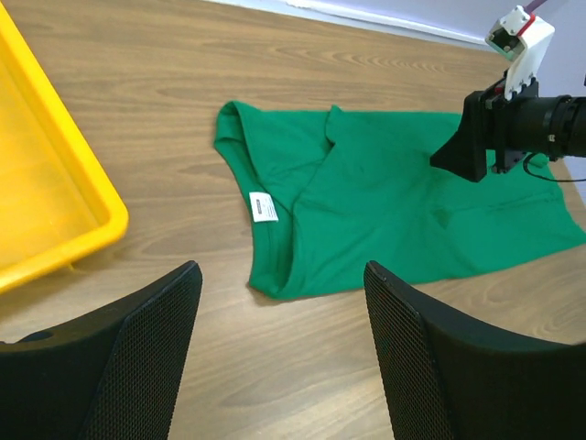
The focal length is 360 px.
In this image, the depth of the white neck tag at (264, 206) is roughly 37.9cm.
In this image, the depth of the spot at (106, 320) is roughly 8.7cm.
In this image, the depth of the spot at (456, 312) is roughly 9.3cm.
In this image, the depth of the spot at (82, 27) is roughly 36.2cm.
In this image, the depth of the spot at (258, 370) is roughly 33.0cm.
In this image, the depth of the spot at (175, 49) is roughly 40.2cm.
